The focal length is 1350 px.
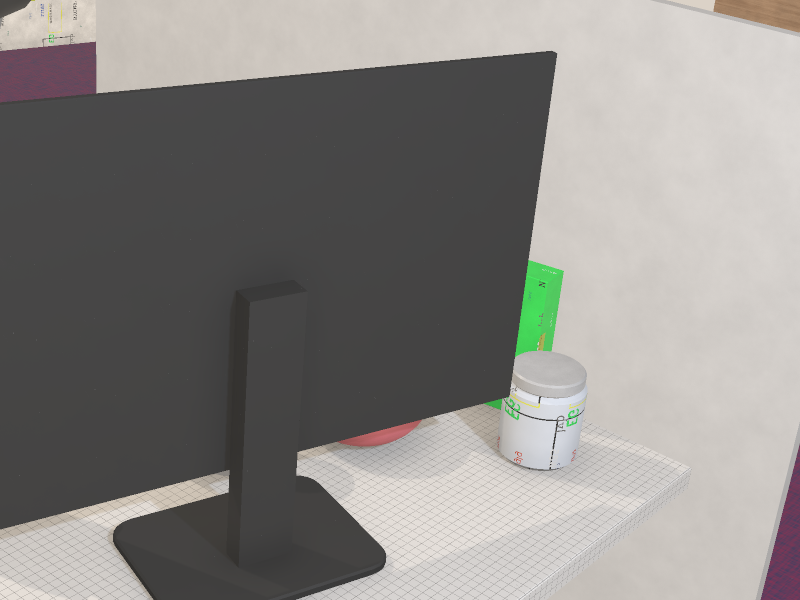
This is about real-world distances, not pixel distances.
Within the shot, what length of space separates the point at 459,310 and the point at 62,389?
0.39 metres

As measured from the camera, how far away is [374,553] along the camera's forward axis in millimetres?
1267

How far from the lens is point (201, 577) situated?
121.3 centimetres

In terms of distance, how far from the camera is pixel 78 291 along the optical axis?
1051 mm

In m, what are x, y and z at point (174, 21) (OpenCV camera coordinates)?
(-0.374, -0.461, 2.232)

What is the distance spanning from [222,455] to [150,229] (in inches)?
9.44

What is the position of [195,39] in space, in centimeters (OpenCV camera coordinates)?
(-33.6, -42.8, 221.2)

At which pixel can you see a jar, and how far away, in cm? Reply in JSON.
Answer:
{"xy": [543, 411], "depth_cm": 140.4}

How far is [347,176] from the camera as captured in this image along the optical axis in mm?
1149

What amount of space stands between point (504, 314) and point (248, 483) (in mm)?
308

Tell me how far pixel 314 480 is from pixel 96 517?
0.22 metres

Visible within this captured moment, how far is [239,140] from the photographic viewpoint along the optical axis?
1.08 meters

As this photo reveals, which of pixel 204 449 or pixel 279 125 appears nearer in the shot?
pixel 279 125

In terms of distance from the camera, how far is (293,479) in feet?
4.01

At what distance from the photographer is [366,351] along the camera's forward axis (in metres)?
1.24

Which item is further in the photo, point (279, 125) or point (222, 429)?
point (222, 429)

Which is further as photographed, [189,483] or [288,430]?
[189,483]

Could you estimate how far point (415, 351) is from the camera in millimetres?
1278
